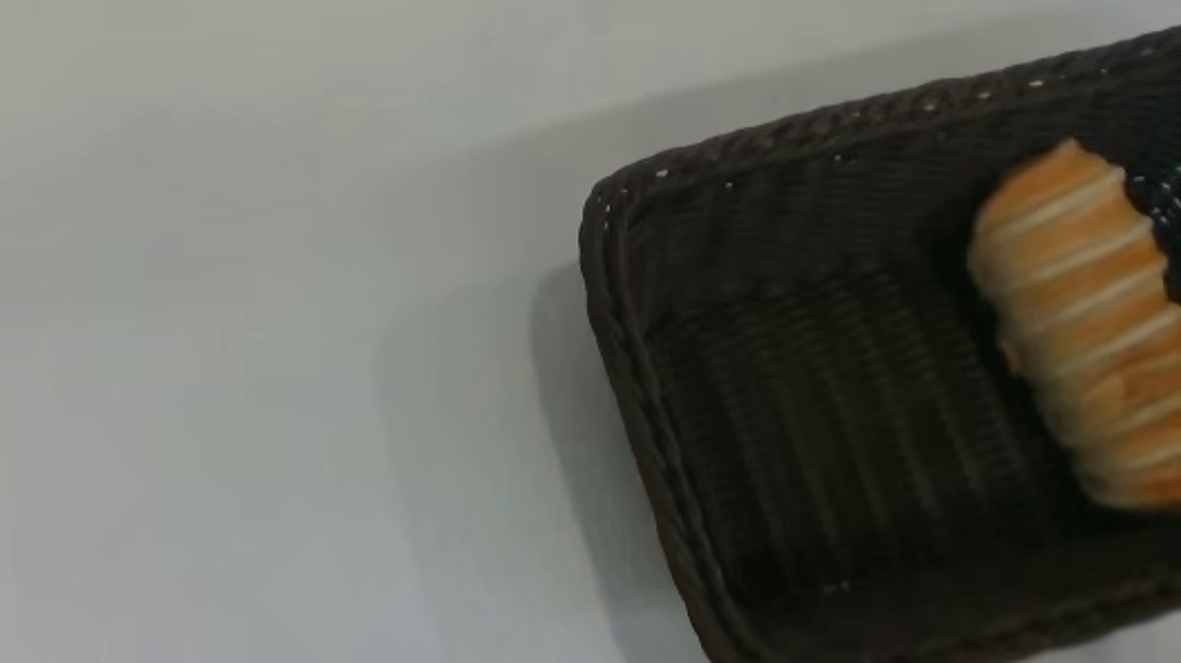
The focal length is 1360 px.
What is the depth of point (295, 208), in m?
0.584
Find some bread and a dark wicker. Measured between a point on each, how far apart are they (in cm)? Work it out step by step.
Bread: pixel (1070, 264), depth ≈ 51.8 cm
Dark wicker: pixel (876, 523), depth ≈ 54.0 cm
Offset across the image ≈ 11.8 cm
Depth offset = 54.0 - 51.8 = 2.2 cm
Distance = √(offset across the image² + depth offset²) = √(11.8² + 2.2²) = 12.0 cm
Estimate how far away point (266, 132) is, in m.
0.592
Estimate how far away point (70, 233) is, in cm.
57.5
